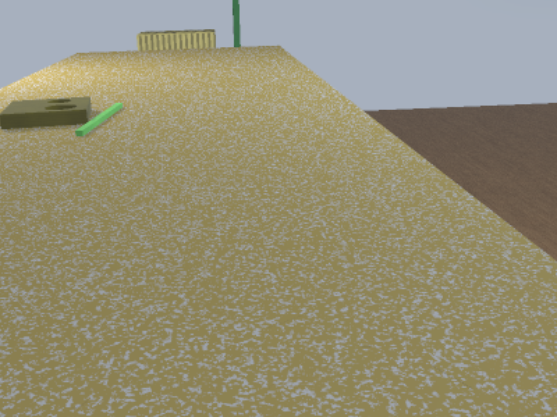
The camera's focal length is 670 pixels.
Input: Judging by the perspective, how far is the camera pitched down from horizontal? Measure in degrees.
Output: 18 deg.
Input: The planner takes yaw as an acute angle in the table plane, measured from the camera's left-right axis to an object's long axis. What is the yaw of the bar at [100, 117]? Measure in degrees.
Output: 90 deg.
